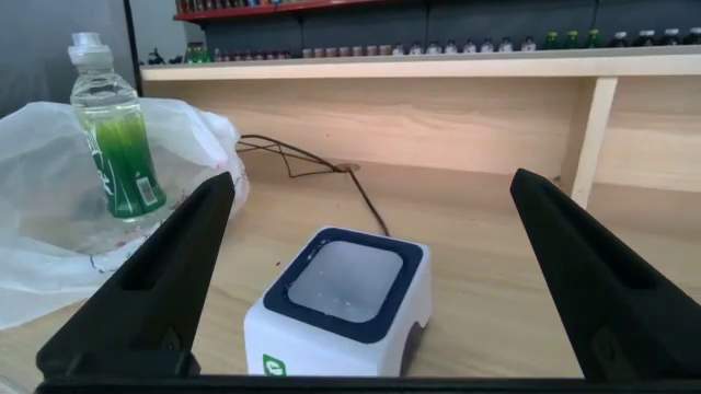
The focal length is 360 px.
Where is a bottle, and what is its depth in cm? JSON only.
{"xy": [118, 148], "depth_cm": 44.4}
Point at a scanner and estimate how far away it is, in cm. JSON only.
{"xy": [342, 306], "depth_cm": 22.7}
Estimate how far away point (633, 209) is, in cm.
42.5
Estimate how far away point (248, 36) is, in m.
2.229
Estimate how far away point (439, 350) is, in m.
0.268
